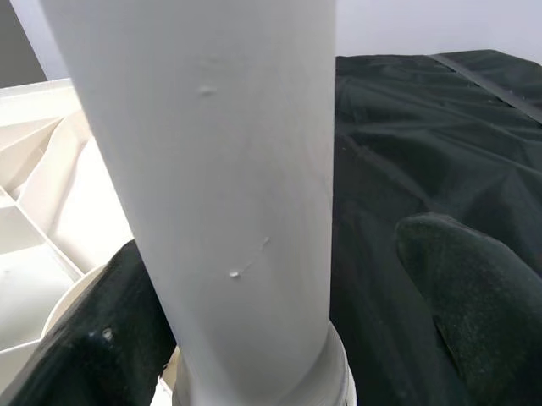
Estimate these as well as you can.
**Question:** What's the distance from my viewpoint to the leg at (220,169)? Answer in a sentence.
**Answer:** Measured from the camera, the leg at (220,169) is 5.7 cm away.

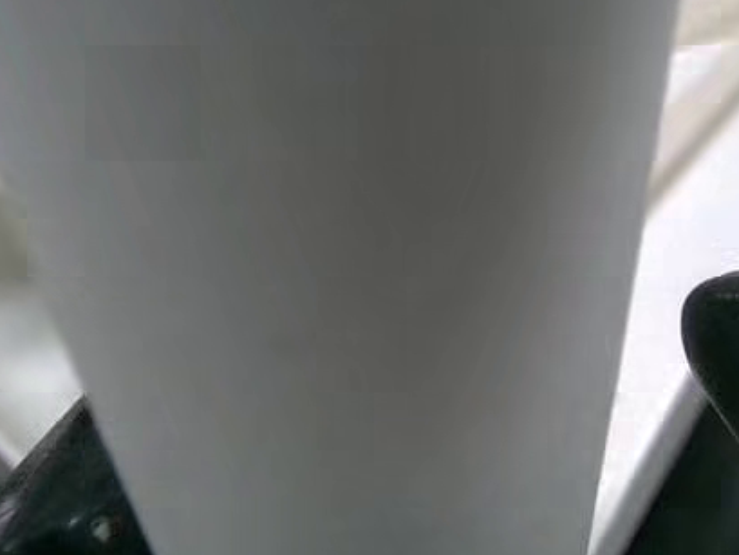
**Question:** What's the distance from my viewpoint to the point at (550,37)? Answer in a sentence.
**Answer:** Measured from the camera, the point at (550,37) is 5.2 cm away.

